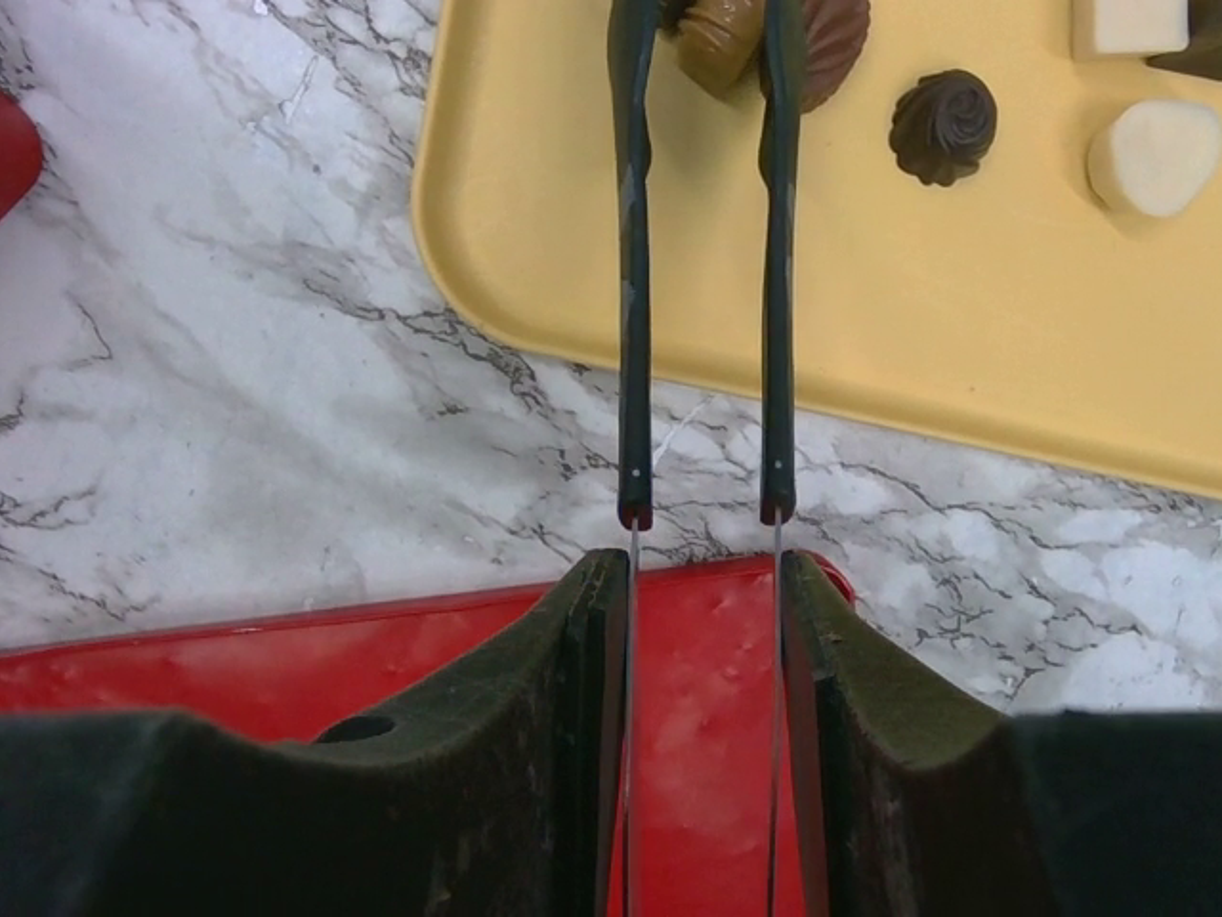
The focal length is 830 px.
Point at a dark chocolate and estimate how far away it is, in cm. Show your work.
Position in the image: (946, 115)
Endpoints: (901, 97), (985, 153)
Span in pixels = √((985 − 901)² + (153 − 97)²) = 101 px
Actual span ≈ 2.7 cm
Distance = focal length × actual span ÷ span in pixels = 830 × 2.7 ÷ 101 = 22.2 cm
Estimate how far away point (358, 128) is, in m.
0.206
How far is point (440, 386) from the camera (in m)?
0.221
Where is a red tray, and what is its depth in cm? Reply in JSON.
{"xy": [287, 673], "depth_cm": 22.7}
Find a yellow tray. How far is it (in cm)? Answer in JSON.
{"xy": [1192, 352], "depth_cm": 25.7}
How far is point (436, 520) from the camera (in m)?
0.228
